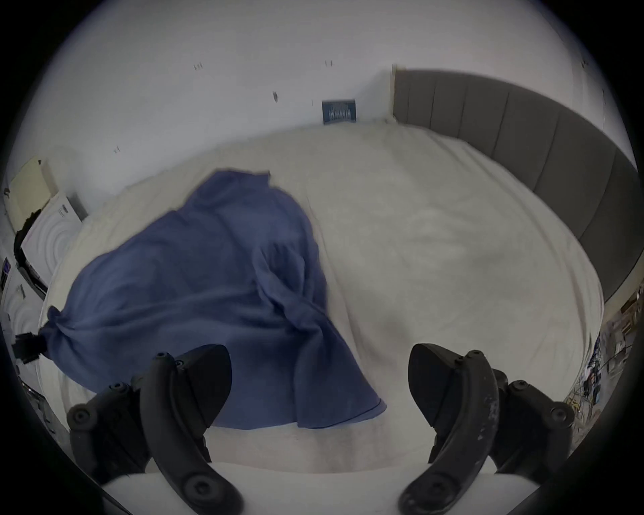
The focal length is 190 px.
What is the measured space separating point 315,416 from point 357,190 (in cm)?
30.5

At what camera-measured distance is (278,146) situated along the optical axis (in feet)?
1.676

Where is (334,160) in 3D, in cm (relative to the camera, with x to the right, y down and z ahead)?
(2.7, -21.3, 38.0)

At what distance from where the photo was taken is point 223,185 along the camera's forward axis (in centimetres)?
31.2

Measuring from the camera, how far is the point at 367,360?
143 millimetres

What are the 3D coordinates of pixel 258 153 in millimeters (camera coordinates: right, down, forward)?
(-187, -309, 488)

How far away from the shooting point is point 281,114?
0.747 meters

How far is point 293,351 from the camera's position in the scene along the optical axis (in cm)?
17.4

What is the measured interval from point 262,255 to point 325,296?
0.356 ft

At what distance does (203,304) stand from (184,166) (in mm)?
703

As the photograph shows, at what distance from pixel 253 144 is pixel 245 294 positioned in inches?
24.71

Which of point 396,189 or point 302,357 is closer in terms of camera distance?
point 302,357

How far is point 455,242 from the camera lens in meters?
0.212

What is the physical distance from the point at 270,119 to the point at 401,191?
832 mm

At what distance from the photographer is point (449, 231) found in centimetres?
22.3

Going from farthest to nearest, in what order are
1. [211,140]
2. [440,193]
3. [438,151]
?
[211,140], [438,151], [440,193]

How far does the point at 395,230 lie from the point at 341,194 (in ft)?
0.353

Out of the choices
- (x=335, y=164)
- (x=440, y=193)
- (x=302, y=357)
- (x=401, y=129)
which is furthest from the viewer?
(x=401, y=129)

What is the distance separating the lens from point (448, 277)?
0.601ft

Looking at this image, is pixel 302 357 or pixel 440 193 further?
pixel 440 193

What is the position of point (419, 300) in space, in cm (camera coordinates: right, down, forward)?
(9.7, 4.2, 17.2)

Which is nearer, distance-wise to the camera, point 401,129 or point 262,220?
point 262,220

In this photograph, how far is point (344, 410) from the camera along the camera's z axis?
0.131m
